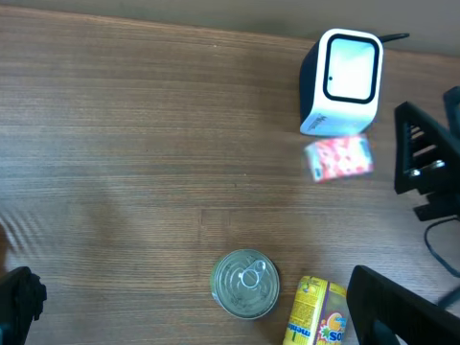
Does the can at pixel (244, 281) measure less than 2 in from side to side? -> No
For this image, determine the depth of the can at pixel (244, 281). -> 350 mm from the camera.
